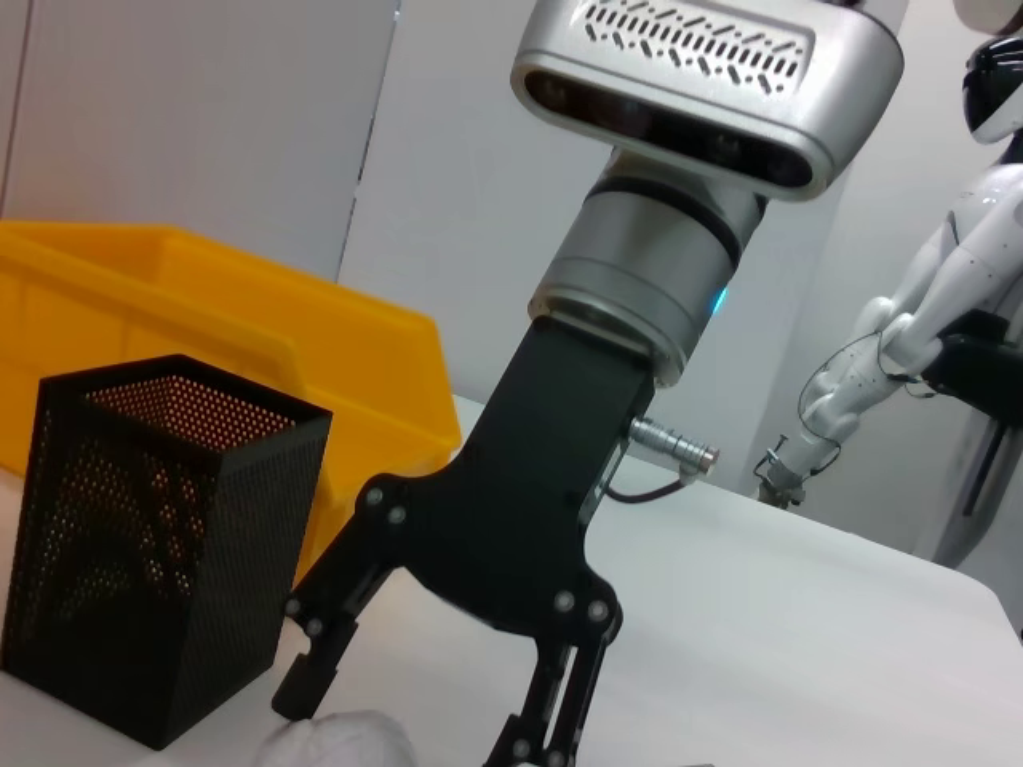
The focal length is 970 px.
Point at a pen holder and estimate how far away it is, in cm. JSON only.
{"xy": [171, 475], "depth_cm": 30.6}
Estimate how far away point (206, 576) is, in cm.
31.6
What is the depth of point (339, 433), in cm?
54.4
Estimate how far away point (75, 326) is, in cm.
44.9
